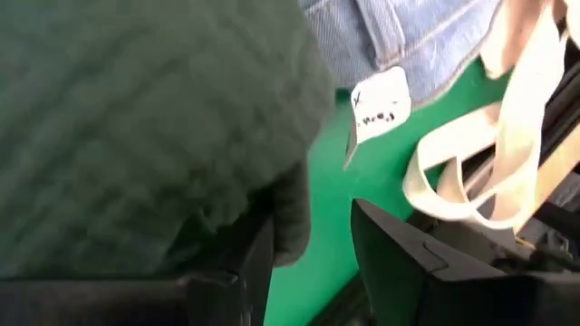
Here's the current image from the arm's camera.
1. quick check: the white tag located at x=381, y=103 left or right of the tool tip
right
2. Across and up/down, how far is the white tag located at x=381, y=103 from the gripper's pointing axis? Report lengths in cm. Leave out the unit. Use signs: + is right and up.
3.4, 3.2
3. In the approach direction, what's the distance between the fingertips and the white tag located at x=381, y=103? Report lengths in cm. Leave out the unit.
5.3
